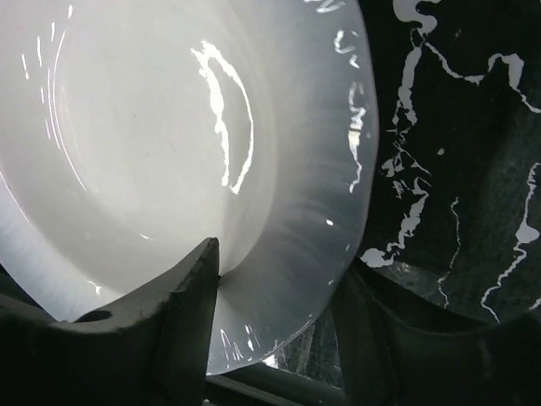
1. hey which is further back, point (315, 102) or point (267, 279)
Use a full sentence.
Of point (315, 102) and point (267, 279), the more distant from the viewpoint is point (267, 279).
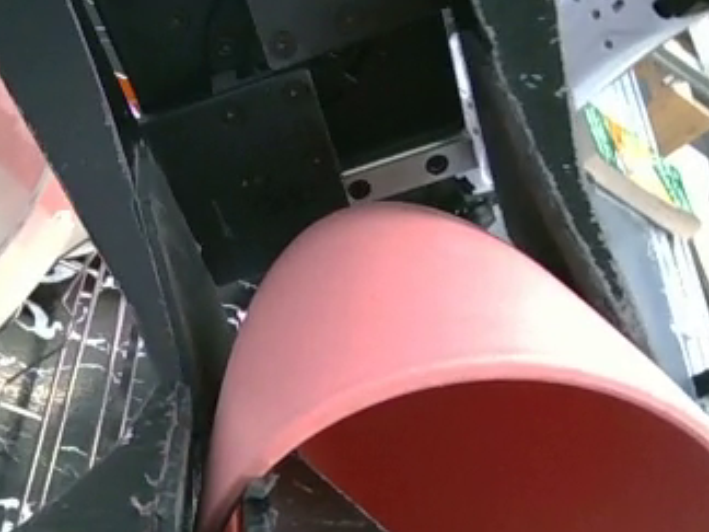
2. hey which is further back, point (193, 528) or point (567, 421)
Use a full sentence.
Of point (193, 528) and point (567, 421), the more distant from the viewpoint is point (567, 421).
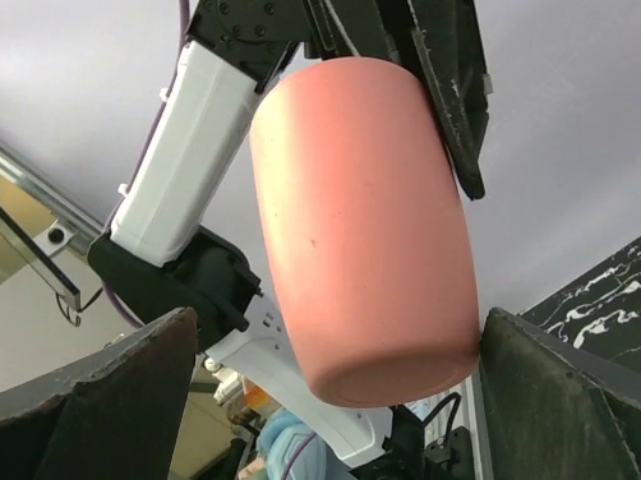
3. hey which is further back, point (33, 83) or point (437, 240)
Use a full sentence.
Of point (33, 83) and point (437, 240), the more distant from the viewpoint is point (33, 83).
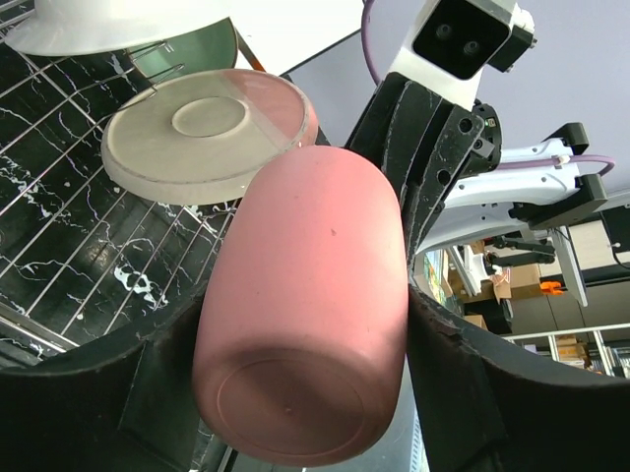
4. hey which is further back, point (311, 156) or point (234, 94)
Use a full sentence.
Of point (311, 156) and point (234, 94), the more distant from the viewpoint is point (234, 94).
